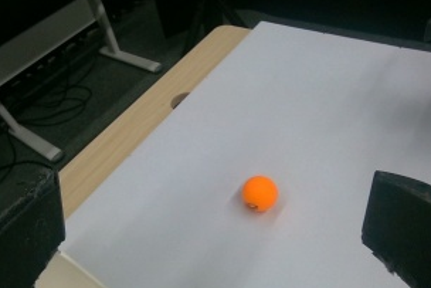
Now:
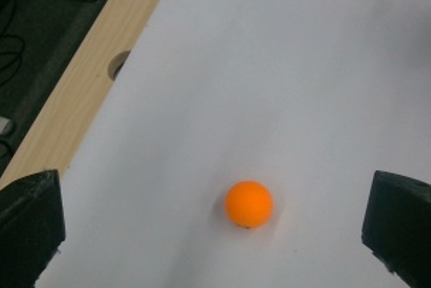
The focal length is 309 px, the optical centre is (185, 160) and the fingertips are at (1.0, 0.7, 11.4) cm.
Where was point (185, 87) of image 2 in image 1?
[226, 118]
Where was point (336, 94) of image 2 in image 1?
[337, 134]
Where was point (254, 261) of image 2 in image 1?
[257, 237]
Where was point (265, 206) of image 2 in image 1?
[272, 194]
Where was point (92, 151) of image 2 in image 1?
[148, 149]
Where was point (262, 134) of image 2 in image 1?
[278, 153]
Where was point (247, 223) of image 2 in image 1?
[256, 202]
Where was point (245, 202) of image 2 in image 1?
[256, 189]
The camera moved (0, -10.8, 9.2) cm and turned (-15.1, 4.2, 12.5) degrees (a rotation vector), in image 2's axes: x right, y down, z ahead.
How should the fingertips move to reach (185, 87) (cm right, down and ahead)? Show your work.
In image 1: (226, 118)
Lens distortion: small
Without the rotation = (226, 118) rotated by (15.1, -4.2, -12.5) degrees = (185, 25)
Shift in y = 25 - 87 = -62 px
Pixels from centre = 25 - 160 = -135 px
Depth = (focal length * move down - pixels from centre * move ahead) / shift = (309 * (-10.8) - (-135) * 9.2) / (-62) = (-3337.2 - (-1242)) / (-62) = -2095.2 / (-62) = 33.8 cm
Right of the camera = (x - centre x) * depth / focal length = (185 - 185) * 33.8 / 309 = 0.0 cm
Down from the camera = (y - centre y) * depth / focal length = (87 - 160) * 33.8 / 309 = -8.0 cm
Offset = (right, down, depth) - fingertips = (0.0, -8.0, 33.8) - (1.0, 0.7, 11.4) = (-1.0, -8.7, 22.4) cm
Would the fingertips close on that exact spot? no
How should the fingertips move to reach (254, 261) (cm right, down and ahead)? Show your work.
In image 1: (257, 237)
Lens distortion: small
Without the rotation = (257, 237) rotated by (15.1, -4.2, -12.5) degrees = (238, 140)
Shift in y = 140 - 261 = -121 px
Pixels from centre = 140 - 160 = -20 px
Depth = (focal length * move down - pixels from centre * move ahead) / shift = (309 * (-10.8) - (-20) * 9.2) / (-121) = (-3337.2 - (-184)) / (-121) = -3153.2 / (-121) = 26.1 cm
Right of the camera = (x - centre x) * depth / focal length = (254 - 185) * 26.1 / 309 = 5.8 cm
Down from the camera = (y - centre y) * depth / focal length = (261 - 160) * 26.1 / 309 = 8.5 cm
Offset = (right, down, depth) - fingertips = (5.8, 8.5, 26.1) - (1.0, 0.7, 11.4) = (4.8, 7.8, 14.7) cm
Would the fingertips close on that exact spot? no
